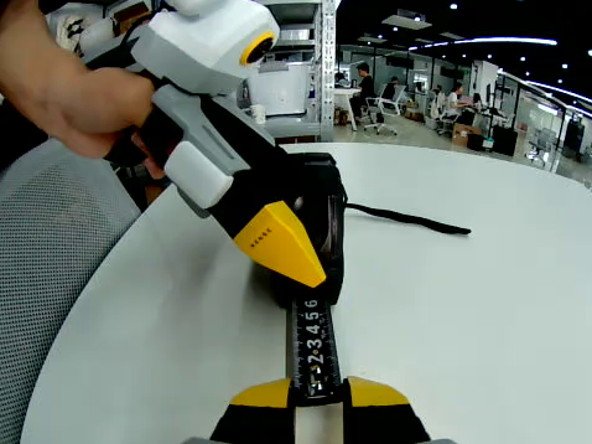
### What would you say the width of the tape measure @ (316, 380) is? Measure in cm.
approximately 2.3 centimetres

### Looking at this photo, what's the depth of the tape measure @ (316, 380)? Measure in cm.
approximately 11.7 centimetres

